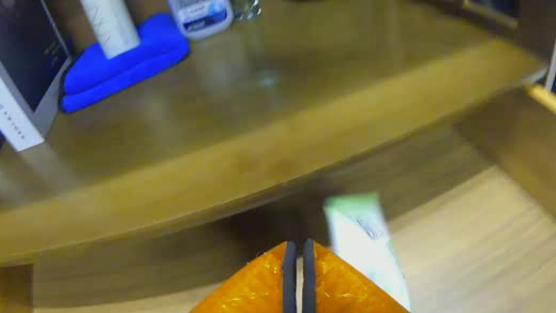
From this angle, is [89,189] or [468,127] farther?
[468,127]

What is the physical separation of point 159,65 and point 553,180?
1.153 feet

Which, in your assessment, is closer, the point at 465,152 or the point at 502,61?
the point at 502,61

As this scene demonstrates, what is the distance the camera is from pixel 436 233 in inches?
9.75

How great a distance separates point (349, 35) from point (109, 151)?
0.736ft

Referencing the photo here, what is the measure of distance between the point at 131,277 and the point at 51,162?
12.8 cm

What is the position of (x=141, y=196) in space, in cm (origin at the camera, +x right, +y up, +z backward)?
(-7.8, -2.8, -19.0)

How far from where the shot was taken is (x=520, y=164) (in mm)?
243

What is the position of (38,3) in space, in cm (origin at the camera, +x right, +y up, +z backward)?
(-27.1, 17.5, -28.2)

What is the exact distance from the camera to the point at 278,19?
1.134ft

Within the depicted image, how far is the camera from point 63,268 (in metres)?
0.283

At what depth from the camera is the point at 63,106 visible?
0.903ft

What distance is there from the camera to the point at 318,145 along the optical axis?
0.192 metres

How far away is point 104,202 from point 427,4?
0.348 metres

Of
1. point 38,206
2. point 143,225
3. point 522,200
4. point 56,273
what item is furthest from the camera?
point 56,273

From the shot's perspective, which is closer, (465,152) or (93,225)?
(93,225)

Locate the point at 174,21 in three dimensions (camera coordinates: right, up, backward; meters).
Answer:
(-0.119, 0.166, -0.351)

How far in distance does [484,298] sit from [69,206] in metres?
0.283

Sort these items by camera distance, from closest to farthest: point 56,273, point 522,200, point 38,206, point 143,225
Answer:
point 143,225 → point 38,206 → point 522,200 → point 56,273

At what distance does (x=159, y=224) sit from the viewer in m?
0.174

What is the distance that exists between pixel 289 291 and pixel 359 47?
8.93 inches

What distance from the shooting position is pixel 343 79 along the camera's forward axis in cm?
23.5

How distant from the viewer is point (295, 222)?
0.287m
